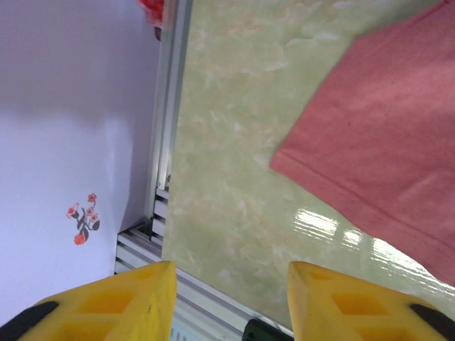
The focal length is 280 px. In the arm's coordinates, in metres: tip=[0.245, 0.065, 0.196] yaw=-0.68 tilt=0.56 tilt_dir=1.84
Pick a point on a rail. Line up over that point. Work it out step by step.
Rail: at (169, 106)
Where the gripper would land: (323, 167)
Gap right in the image ~ -0.189 m
Gap up in the image ~ 0.057 m
Image right, in the arm's axes = (cos(yaw), sin(yaw)) = (cos(-0.68), sin(-0.68)) = (0.778, -0.629)
Image up, in the arm's axes = (-sin(yaw), cos(yaw)) = (0.629, 0.778)
Move = gap right * image right + gap up * image up = -0.189 * (0.778, -0.629) + 0.057 * (0.629, 0.778) = (-0.111, 0.163) m
Goal = tip + move = (0.245, 0.065) + (-0.111, 0.163) = (0.134, 0.228) m
Length of the move = sqrt((-0.111)**2 + 0.163**2) = 0.197 m
Lined up to begin with (within 0.02 m)? 0.197 >= 0.02, so no
